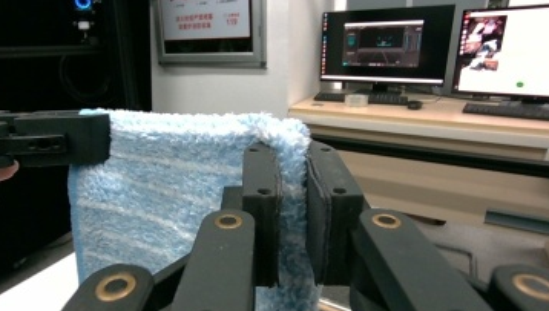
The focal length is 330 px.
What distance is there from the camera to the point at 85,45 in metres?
1.410

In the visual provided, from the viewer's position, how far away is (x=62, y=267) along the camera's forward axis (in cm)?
63.6

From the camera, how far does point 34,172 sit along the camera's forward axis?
4.696ft

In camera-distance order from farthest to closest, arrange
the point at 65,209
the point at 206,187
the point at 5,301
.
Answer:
the point at 65,209, the point at 5,301, the point at 206,187

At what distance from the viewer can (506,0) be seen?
3.331 m

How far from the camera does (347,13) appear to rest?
66.84 inches

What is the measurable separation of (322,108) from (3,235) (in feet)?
4.910

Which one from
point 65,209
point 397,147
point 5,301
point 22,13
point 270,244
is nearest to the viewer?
point 270,244

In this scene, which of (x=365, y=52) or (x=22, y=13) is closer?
(x=22, y=13)

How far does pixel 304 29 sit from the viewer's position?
1.569 m

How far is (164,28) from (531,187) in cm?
171.8

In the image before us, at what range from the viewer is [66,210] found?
1610mm

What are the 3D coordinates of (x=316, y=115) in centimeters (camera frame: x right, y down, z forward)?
(18.1, -17.5, 146.2)

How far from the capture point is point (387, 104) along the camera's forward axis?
61.11 inches

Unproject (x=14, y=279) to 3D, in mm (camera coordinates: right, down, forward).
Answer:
(-1171, 560, 1444)

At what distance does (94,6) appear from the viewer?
4.589 feet

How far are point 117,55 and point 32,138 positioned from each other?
1516 mm

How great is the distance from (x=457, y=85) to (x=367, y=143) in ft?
2.479

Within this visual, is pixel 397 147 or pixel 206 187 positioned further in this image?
pixel 397 147

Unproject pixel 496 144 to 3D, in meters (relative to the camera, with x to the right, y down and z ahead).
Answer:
(0.780, -0.039, 1.211)

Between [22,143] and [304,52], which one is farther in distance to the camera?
[304,52]

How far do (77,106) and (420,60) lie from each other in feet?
5.327

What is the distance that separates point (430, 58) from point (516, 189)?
2.240 ft
